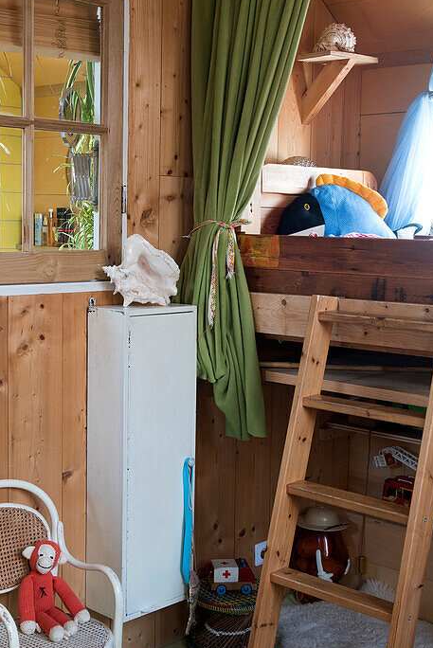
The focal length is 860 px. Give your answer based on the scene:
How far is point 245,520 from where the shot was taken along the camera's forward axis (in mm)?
3309

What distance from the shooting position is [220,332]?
9.20 ft

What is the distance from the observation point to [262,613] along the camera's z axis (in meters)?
2.40

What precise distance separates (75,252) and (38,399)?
46 cm

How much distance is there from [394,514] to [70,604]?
933mm

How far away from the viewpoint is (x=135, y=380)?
254 centimetres

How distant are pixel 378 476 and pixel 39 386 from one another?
5.54 ft

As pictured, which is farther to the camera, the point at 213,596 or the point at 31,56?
the point at 213,596

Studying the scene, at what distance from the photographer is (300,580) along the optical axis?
2336 millimetres

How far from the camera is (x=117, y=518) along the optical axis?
256 cm

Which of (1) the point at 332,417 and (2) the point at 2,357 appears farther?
(1) the point at 332,417

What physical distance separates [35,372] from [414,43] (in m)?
2.14

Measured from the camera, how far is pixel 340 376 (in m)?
2.61

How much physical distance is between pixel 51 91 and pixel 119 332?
740mm

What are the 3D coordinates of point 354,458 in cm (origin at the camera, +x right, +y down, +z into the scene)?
(59, 58, 372)

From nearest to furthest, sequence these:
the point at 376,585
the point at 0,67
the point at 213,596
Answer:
1. the point at 0,67
2. the point at 213,596
3. the point at 376,585

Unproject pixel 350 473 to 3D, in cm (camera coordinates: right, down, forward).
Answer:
(58, 65, 374)

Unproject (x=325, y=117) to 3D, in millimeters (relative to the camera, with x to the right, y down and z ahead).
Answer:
(466, -888, 3688)

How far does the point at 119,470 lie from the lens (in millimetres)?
2543

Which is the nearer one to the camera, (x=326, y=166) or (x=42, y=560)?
(x=42, y=560)

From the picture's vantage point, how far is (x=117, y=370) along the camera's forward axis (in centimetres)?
252

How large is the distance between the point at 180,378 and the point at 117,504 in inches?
16.8

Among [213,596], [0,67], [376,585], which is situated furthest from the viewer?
[376,585]
